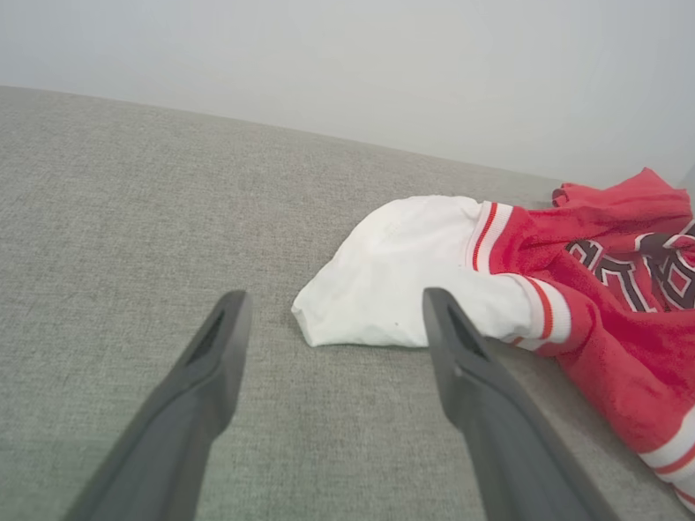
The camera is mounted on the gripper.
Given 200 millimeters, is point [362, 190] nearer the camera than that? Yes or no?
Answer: no
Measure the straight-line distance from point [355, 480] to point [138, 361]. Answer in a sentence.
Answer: distance from point [355, 480] to point [138, 361] is roughly 98 millimeters
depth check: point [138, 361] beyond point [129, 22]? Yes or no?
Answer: no
